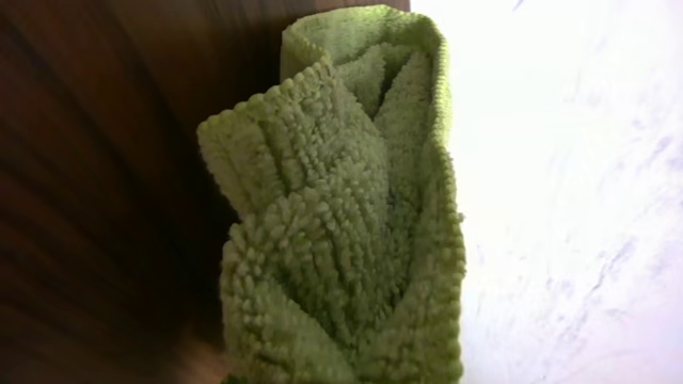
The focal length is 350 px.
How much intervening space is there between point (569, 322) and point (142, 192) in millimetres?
397

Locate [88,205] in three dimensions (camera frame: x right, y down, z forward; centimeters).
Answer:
(-5.8, 0.3, 7.8)

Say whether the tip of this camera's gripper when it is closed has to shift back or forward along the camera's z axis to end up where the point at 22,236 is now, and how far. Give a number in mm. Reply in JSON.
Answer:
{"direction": "back", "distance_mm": 26}

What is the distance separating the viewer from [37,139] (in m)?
0.067

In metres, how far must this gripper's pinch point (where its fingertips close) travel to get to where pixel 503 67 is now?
0.187

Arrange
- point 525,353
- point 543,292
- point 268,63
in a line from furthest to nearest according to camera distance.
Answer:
point 525,353, point 543,292, point 268,63

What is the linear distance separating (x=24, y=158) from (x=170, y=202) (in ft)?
0.110

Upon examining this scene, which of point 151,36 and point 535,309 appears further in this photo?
point 535,309

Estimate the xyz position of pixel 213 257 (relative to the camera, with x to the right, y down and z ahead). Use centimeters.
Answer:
(-4.3, 2.2, 11.5)

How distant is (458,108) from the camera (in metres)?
0.240

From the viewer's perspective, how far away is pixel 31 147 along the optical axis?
0.067 meters

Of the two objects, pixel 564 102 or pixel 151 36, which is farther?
pixel 564 102

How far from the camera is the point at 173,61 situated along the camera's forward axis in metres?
0.086

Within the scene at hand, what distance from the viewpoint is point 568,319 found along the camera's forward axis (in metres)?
0.339

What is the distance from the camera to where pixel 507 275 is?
337 mm

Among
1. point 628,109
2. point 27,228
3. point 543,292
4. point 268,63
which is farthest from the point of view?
point 543,292

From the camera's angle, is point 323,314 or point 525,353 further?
point 525,353

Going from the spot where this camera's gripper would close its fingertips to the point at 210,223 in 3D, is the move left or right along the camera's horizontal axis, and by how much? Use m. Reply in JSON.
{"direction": "left", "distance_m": 0.041}

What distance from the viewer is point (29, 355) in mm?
76

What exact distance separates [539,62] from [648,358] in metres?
0.316

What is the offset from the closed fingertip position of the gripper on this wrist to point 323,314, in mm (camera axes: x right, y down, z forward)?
(-3, -7, -20)

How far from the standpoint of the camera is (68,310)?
3.16 inches

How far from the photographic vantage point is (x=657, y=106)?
0.618 feet

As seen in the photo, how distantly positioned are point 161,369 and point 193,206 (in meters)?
0.054

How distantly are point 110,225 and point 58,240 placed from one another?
0.42 inches

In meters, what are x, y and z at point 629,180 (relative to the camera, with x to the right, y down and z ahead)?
(0.184, -0.007, 0.222)

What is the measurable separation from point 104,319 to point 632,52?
0.829 ft
